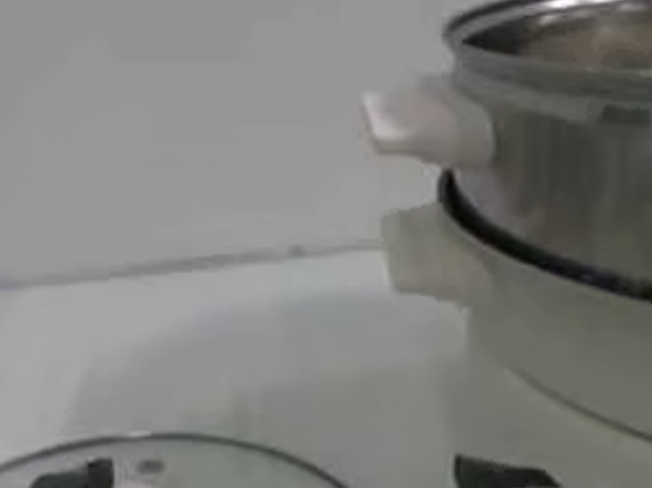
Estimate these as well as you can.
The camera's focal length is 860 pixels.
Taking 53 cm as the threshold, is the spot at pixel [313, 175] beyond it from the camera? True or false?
True.
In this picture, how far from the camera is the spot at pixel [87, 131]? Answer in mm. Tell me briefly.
The spot at pixel [87, 131] appears at a camera distance of 677 mm.
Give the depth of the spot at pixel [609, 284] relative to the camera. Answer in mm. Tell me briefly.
From the viewpoint of this photo, the spot at pixel [609, 284] is 295 mm away.
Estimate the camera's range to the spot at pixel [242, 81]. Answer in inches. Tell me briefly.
In camera coordinates, the spot at pixel [242, 81] has a depth of 26.6 in.
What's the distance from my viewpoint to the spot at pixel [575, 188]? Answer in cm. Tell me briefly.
The spot at pixel [575, 188] sits 29.6 cm from the camera.
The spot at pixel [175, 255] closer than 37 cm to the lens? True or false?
False.
